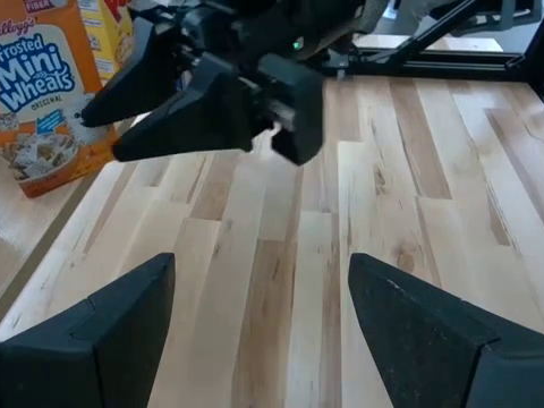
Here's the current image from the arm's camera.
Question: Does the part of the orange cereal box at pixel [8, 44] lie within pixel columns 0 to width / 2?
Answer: yes

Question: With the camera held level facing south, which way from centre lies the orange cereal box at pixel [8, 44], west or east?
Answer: east

